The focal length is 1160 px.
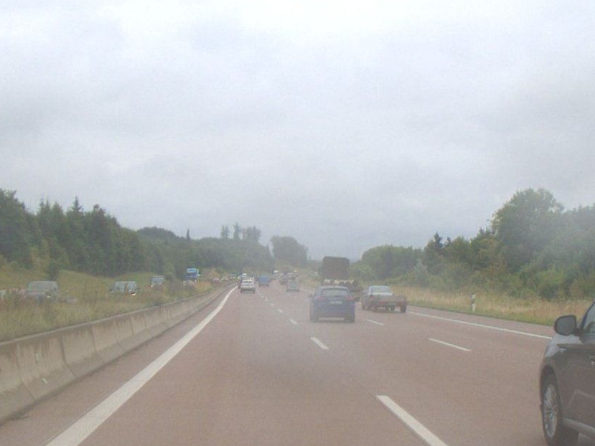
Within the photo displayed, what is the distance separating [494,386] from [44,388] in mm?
6953

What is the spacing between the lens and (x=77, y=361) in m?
18.6

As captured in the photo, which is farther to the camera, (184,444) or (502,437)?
(502,437)

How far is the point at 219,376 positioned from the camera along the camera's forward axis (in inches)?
758

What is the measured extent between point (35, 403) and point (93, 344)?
6593mm

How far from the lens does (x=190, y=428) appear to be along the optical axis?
40.5 feet

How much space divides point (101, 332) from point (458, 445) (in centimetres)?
1217

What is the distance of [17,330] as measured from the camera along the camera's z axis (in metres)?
15.1

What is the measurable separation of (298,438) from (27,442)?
8.79ft

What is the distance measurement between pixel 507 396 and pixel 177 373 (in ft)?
20.4

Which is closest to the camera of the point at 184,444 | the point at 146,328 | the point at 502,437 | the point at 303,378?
the point at 184,444

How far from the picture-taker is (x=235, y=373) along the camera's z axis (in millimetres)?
20287

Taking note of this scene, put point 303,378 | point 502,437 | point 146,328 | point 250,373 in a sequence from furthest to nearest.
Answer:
1. point 146,328
2. point 250,373
3. point 303,378
4. point 502,437

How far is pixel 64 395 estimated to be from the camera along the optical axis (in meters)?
16.0

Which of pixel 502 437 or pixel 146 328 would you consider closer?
pixel 502 437

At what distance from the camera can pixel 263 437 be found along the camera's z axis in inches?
462

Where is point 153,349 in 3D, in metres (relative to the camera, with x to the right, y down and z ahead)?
(-3.40, 2.84, 27.11)

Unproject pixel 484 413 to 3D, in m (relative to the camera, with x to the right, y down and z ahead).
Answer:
(2.30, 2.24, 14.21)

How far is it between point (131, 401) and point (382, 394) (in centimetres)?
360

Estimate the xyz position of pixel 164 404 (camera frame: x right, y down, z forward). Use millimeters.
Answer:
(-1713, 2230, 14813)

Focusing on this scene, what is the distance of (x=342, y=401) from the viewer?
15436 millimetres

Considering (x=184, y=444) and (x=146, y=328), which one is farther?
(x=146, y=328)

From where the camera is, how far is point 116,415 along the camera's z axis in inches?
537
